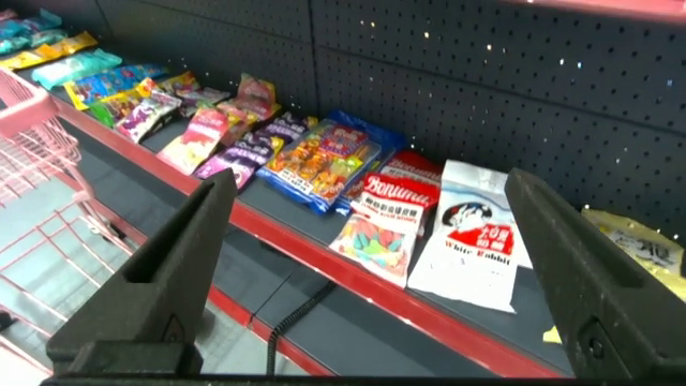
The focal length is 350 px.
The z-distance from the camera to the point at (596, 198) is 22.3in.
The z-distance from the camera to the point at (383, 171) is 25.8in.
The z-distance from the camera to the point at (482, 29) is 20.0in.
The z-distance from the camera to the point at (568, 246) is 3.6in.
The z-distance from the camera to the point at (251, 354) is 36.1in.
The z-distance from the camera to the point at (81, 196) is 37.5in.
